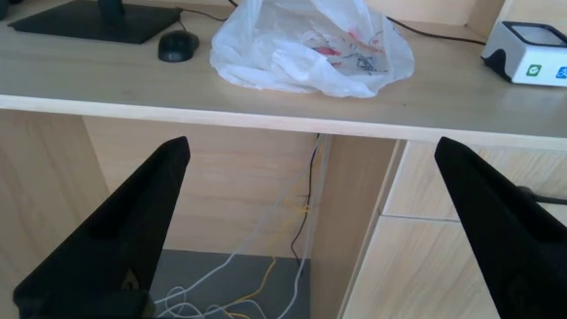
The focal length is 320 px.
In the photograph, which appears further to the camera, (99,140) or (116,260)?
(99,140)

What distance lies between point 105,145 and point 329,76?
90.4 centimetres

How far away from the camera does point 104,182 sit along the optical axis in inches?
43.63

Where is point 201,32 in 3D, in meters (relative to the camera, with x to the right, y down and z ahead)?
(-0.150, -0.235, 0.598)

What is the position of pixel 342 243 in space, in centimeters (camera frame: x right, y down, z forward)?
(12.5, 17.7, 66.8)

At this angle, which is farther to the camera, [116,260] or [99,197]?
[99,197]

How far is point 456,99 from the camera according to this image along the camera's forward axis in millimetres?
435

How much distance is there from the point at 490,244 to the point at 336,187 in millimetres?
695

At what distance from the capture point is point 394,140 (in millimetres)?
407

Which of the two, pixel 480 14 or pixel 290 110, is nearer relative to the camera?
pixel 290 110

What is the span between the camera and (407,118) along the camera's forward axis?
0.382 metres

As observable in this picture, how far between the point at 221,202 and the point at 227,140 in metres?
0.274

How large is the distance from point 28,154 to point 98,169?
281 millimetres

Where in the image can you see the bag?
(306,37)

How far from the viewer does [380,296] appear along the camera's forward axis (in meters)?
0.586

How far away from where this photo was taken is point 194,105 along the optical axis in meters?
0.377

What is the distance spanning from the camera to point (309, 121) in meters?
0.367

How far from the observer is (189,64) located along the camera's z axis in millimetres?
478
